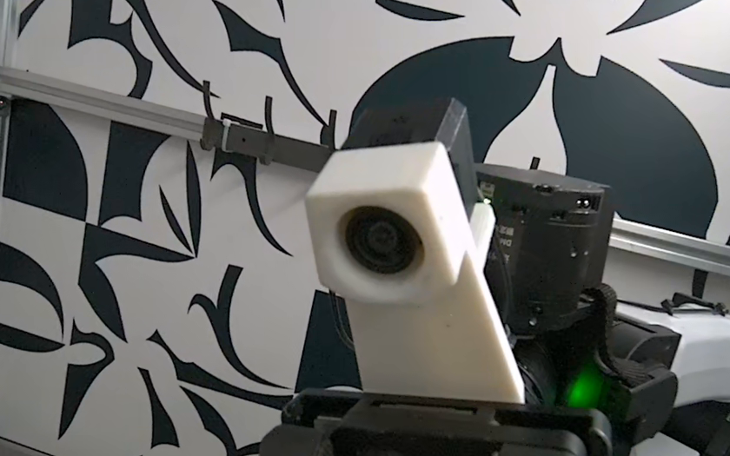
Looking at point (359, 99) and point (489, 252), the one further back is point (359, 99).
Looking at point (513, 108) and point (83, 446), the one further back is point (83, 446).
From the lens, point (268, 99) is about 736 millimetres away.
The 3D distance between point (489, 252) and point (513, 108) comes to 501 millimetres.
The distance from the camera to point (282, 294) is 750 millimetres.
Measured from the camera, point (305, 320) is 747 millimetres away.
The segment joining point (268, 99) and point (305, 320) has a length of 262 millimetres.
